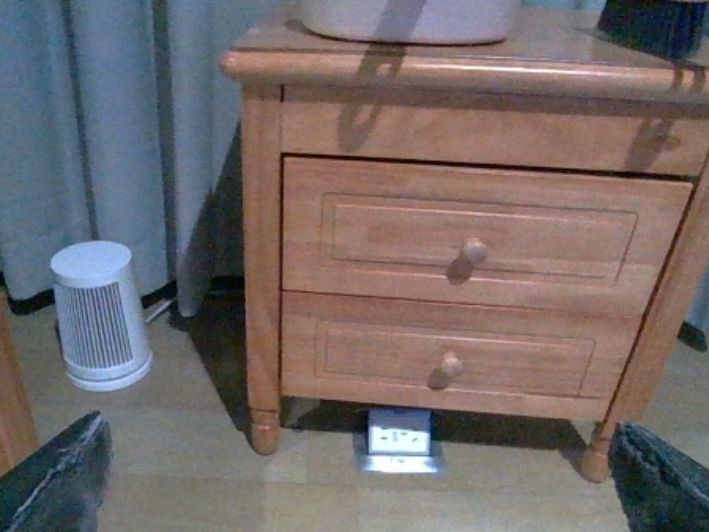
Looking at this photo, would you say pixel (396, 29) is nearer to the camera than pixel (342, 436)? Yes or no? Answer: Yes.
From where this photo was taken, how far away is the nightstand seen at (493, 251)? Answer: 65.6 centimetres.
farther from camera: pixel (274, 447) or pixel (634, 336)? Answer: Pixel (274, 447).
depth of pixel (490, 485) Answer: 78.1 centimetres.
How far is it from the nightstand seen at (493, 251) over to pixel (634, 336)? Answer: 19.1 centimetres.
how far between pixel (210, 99) and pixel (155, 347) Answer: 40.1 centimetres.
From pixel (274, 447), how far is pixel (396, 29)? Answer: 52.2 centimetres.
